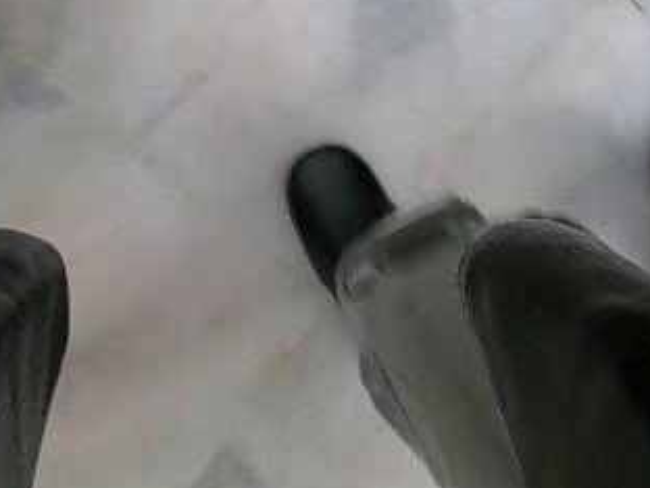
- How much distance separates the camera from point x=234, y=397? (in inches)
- 27 in
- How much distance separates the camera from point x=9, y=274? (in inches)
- 3 in
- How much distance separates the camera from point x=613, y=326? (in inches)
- 3 in
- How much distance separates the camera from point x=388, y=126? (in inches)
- 26 in
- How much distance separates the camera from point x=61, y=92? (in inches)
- 25 in
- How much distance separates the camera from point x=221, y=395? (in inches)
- 26 in
